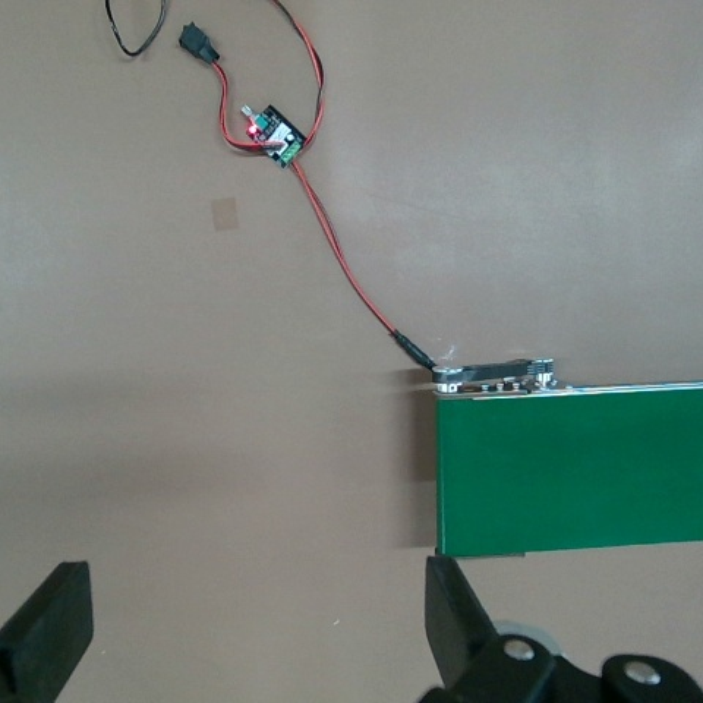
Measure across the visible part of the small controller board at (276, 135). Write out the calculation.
Actual span ≈ 6.5 cm
Endpoints: (247, 106), (296, 155)
Span in pixels = √((296 - 247)² + (155 - 106)²) = 69 px
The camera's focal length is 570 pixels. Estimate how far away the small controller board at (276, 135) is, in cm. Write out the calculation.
Depth = focal length × actual span / span in pixels = 570 × 6.5 / 69 = 53.7 cm
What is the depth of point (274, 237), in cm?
54.9
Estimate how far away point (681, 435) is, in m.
0.515
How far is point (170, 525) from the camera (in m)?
0.582
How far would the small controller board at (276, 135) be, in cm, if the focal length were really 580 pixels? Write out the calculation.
Depth = focal length × actual span / span in pixels = 580 × 6.5 / 69 = 54.6 cm
